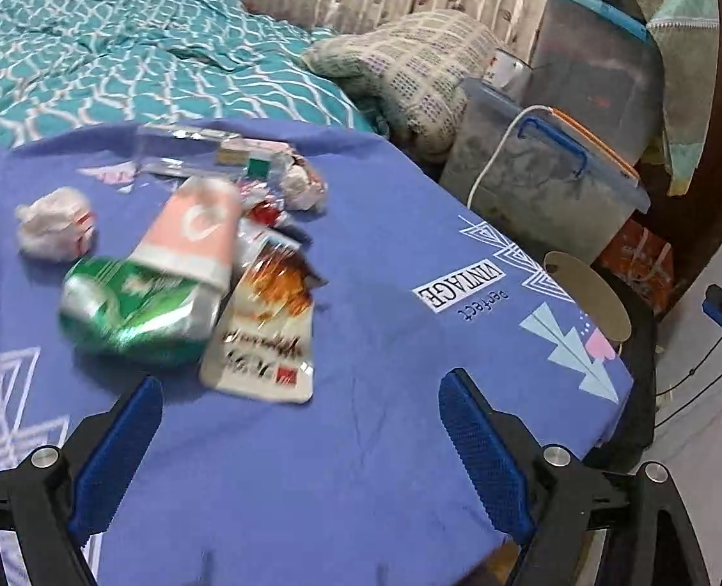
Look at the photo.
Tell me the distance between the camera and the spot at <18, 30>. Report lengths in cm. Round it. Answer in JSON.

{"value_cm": 81}

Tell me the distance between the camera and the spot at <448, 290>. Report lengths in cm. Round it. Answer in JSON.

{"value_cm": 44}

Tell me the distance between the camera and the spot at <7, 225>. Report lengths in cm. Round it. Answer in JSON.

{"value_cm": 27}

